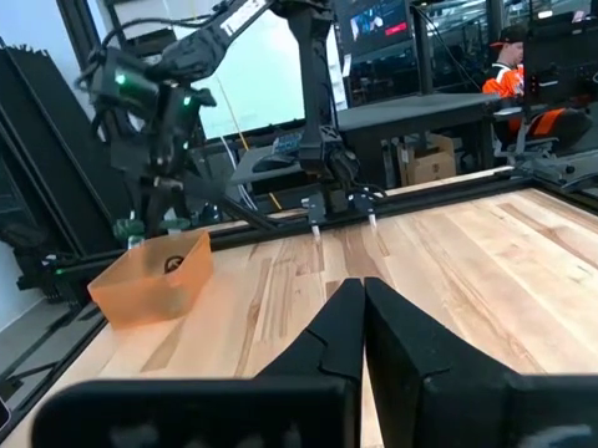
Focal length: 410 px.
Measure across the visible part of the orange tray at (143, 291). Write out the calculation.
Actual size ~ 17.7 cm
Opposite edges: (90, 293), (212, 268)
Size in the image = sqrt((212 - 90)**2 + (293 - 268)**2) = 125 px
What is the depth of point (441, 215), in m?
0.699
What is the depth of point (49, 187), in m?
2.479
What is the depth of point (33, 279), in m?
0.772
